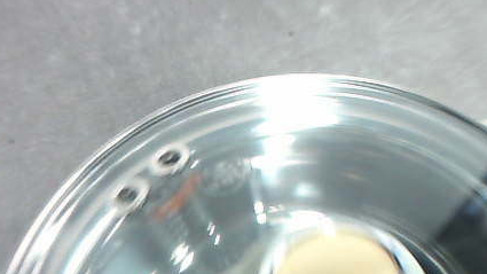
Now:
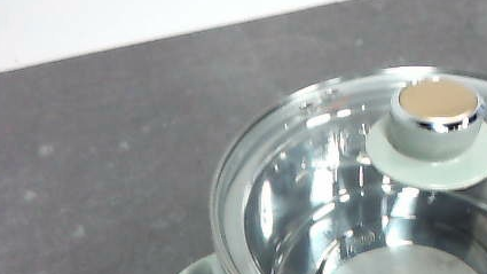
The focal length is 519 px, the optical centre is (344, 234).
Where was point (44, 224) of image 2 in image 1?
out of view
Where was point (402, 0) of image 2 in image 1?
out of view
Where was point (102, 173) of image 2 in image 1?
out of view
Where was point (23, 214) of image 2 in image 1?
out of view
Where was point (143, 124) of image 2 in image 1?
out of view
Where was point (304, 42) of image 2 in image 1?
out of view
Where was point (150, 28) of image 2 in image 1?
out of view
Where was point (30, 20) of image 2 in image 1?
out of view
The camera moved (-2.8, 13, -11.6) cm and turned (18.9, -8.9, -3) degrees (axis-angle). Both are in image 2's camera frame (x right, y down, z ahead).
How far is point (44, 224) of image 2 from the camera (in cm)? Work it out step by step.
Same point in image 1: out of view, so can't triangulate
Depth ≈ 47.7 cm
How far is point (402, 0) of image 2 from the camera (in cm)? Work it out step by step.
Same point in image 1: out of view, so can't triangulate
Depth ≈ 77.6 cm
